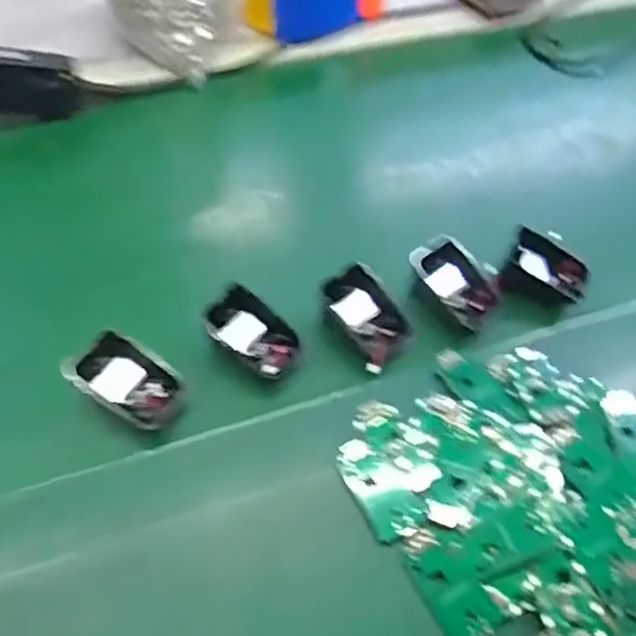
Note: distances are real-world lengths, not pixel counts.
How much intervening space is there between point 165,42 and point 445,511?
53.1 cm

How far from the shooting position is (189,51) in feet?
2.17

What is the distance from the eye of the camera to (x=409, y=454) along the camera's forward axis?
16.65 inches

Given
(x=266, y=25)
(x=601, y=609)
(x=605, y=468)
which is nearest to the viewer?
(x=601, y=609)

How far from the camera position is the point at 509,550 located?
1.266 feet

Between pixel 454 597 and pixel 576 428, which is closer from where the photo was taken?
pixel 454 597

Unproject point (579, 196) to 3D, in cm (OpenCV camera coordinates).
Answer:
(43.5, -20.2, 108.4)

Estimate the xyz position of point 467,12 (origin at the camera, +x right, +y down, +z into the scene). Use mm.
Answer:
(177, -363, 773)

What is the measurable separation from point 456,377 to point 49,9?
625mm

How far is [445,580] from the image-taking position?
37.8 cm

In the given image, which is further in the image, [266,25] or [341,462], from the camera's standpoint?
[266,25]

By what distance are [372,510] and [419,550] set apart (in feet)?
0.12

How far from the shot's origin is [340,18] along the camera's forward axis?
72.4 centimetres

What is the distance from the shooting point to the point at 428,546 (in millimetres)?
388

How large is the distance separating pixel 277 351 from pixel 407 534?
5.99 inches

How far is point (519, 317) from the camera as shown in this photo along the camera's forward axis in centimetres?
52.9

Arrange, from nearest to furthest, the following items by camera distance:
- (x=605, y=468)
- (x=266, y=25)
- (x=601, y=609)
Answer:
(x=601, y=609) < (x=605, y=468) < (x=266, y=25)

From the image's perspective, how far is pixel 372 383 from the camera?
1.557ft

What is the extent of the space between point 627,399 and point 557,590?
0.15m

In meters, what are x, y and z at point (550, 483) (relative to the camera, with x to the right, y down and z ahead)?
(0.145, 0.103, 0.405)

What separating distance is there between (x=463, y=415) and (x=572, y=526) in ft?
0.31

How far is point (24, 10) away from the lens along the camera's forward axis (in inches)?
28.43

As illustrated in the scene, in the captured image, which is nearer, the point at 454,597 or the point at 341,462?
the point at 454,597
